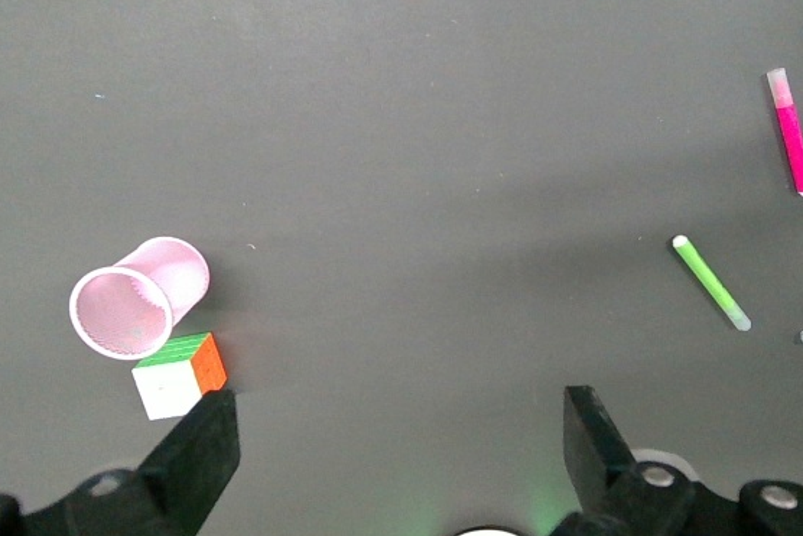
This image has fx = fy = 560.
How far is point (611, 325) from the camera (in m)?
0.61
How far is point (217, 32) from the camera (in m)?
0.52
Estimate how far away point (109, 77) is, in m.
0.54
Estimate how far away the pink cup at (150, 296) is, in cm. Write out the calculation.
Real span ≈ 13.0 cm
Edges: (80, 335), (207, 266)
Apparent span = √((207 - 80)² + (335 - 266)²) = 145 px
Depth = focal length × real span / apparent span = 560 × 13.0 / 145 = 50.2 cm
